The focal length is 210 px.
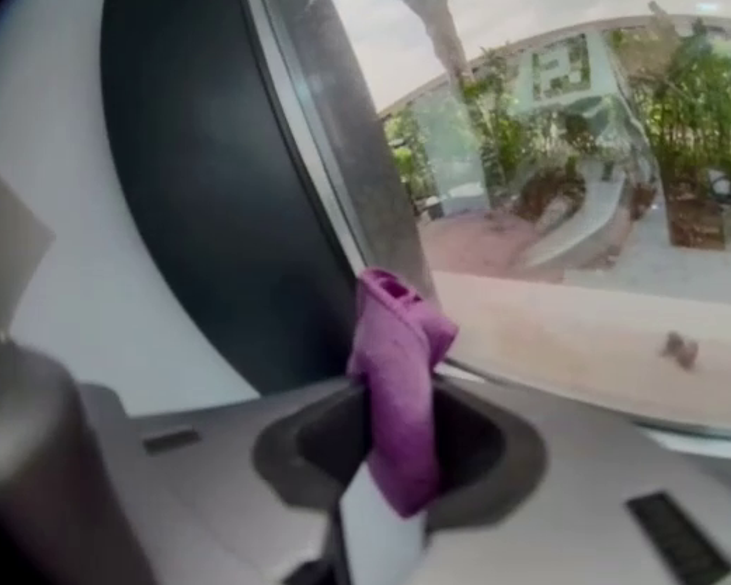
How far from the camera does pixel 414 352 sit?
89 millimetres

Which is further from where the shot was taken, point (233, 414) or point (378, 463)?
point (378, 463)

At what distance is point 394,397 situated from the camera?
0.278 ft

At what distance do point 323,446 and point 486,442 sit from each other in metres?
0.057

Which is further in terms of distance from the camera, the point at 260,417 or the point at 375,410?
the point at 375,410

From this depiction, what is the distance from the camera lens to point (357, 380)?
97 mm

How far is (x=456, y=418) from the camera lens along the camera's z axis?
2.89 inches

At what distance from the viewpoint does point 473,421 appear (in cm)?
6.4

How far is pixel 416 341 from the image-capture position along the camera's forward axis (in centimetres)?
9.1

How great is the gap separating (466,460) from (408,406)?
0.033m

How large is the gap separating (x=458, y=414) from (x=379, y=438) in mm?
38

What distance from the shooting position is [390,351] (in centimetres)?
9.0

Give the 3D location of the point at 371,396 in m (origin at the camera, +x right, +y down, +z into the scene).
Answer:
(0.002, 0.048, 0.093)

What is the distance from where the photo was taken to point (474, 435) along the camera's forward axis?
63mm

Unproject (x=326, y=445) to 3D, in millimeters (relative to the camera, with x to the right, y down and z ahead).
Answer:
(-16, 58, 72)

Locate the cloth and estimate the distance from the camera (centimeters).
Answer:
(401,383), 8.5 centimeters
